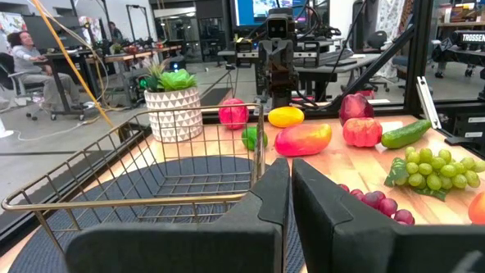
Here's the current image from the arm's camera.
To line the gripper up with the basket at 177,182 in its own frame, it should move 165 mm left and 195 mm down.
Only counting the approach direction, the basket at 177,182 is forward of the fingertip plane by 310 mm.
